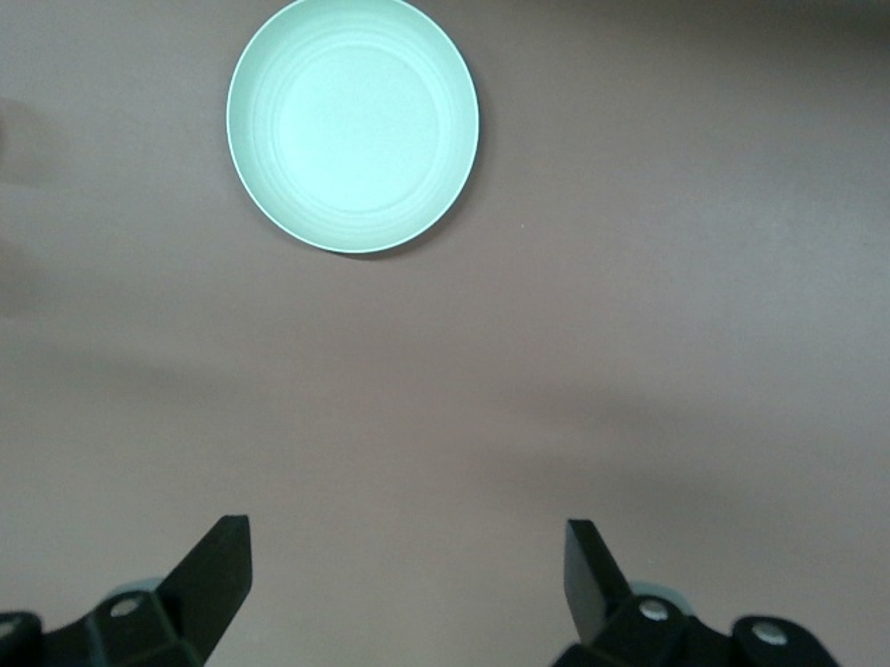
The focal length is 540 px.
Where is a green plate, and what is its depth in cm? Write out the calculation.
Pixel: (353, 125)
Edge pixels: (225, 127), (479, 127)
Size in the image = 479 − 225 = 254 px
Physical size ≈ 23.1 cm
Distance from the camera = focal length × physical size ÷ size in the image = 540 × 23.1 ÷ 254 = 49.1 cm
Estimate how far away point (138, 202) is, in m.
0.519
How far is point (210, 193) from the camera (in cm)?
51.7
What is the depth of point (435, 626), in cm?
58.8
